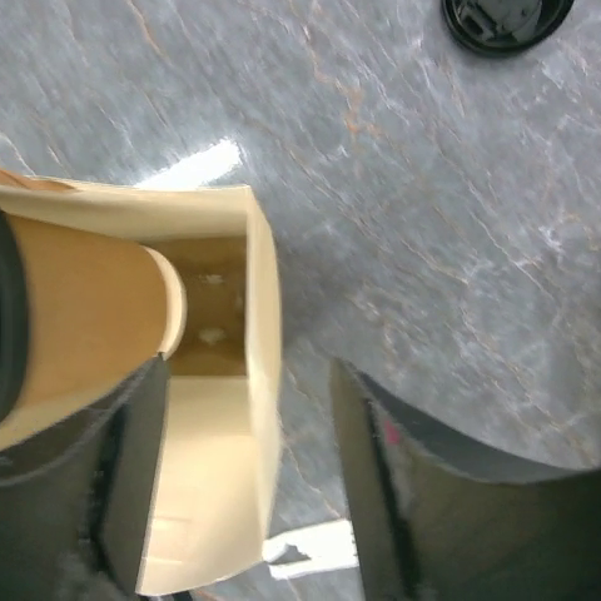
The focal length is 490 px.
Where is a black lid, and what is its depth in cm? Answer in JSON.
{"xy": [495, 28], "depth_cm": 36.6}
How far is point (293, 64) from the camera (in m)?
0.393
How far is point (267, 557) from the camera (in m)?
0.425
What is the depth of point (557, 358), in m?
0.394
